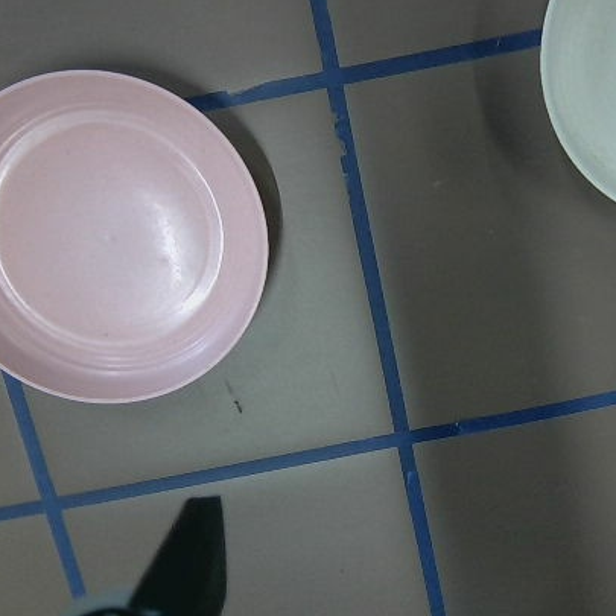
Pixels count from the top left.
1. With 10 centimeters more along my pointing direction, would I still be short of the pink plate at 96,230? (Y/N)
Y
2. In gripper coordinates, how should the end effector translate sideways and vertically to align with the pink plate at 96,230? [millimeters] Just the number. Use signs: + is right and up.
-193, 41
